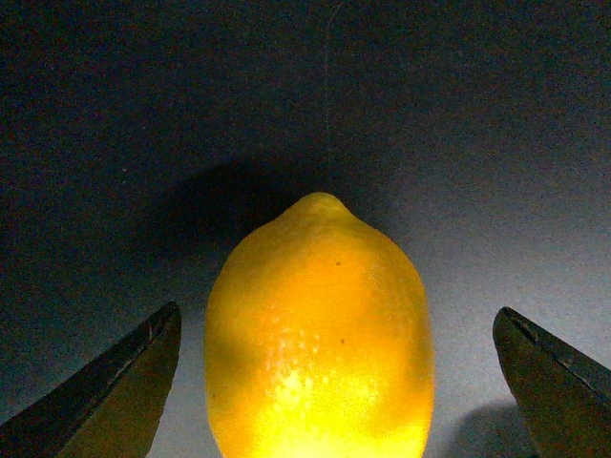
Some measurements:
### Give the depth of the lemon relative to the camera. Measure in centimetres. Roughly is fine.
8 cm

